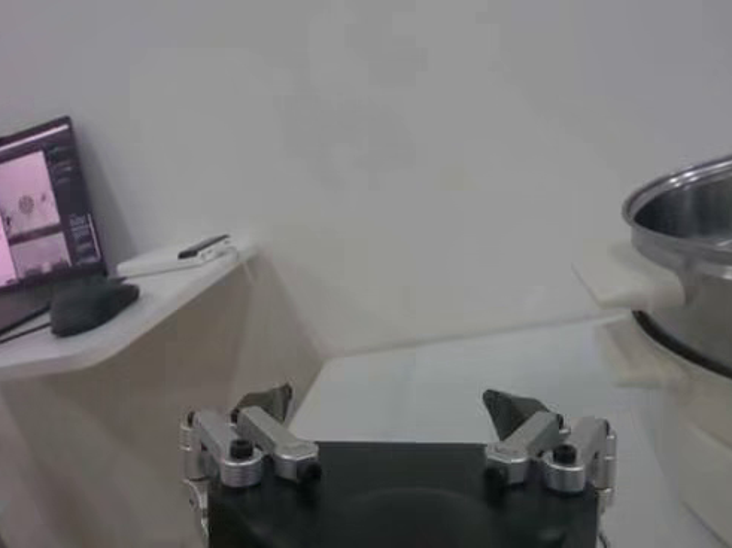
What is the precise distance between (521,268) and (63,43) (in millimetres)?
735

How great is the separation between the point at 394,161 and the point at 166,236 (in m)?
0.381

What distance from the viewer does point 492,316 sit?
691 mm

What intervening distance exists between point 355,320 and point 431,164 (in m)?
0.256

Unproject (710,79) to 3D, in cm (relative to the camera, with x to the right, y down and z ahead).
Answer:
(39.3, -22.2, 55.1)

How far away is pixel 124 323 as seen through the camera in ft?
1.620

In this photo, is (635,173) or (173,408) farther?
(173,408)

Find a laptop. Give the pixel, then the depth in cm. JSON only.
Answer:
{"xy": [5, 209], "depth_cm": 78.5}

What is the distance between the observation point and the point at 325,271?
73.0 cm

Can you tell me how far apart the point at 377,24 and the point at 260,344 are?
50.0 centimetres

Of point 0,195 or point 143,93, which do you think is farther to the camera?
point 0,195

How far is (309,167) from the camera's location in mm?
689

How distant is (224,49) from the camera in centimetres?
66.8

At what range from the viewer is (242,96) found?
2.233 feet

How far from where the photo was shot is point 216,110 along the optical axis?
0.695m

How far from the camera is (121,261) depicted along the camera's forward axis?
2.628 feet

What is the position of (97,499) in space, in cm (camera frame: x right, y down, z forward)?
(-55.4, 46.5, 100.6)
